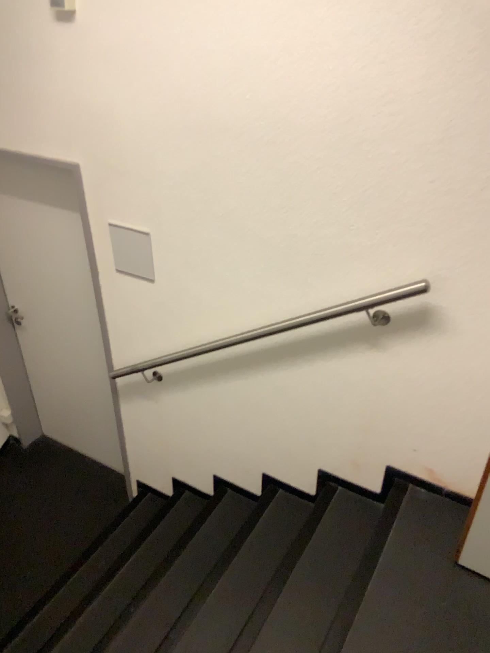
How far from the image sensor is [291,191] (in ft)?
5.72

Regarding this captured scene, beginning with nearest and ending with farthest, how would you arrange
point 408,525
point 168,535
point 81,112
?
point 408,525 < point 81,112 < point 168,535

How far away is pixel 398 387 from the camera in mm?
1885

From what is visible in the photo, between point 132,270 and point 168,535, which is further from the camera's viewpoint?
point 168,535

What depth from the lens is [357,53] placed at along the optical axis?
4.76ft

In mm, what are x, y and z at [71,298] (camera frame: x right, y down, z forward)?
(-908, -111, 2846)

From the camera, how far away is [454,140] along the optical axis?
1.42 metres

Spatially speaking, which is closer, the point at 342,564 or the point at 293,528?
the point at 342,564

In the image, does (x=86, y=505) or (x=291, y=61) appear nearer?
(x=291, y=61)

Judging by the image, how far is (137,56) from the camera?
1.80 meters

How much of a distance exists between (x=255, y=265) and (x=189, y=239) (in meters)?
0.29

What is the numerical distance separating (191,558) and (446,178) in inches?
73.0

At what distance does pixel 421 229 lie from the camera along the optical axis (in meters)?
1.58

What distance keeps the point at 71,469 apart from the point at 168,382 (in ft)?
4.42

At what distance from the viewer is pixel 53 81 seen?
204cm

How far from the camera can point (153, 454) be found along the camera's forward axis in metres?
2.88

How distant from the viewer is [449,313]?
1.65m

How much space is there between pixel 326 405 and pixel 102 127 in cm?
135

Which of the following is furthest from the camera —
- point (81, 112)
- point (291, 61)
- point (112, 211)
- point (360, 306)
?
point (112, 211)

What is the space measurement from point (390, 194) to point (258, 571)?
1.48 m

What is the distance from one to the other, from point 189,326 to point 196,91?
3.06 ft

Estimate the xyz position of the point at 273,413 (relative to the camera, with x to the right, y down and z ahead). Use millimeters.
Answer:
(122, 393, 2266)

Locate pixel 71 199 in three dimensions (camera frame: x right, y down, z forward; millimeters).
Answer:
(-788, -550, 2469)
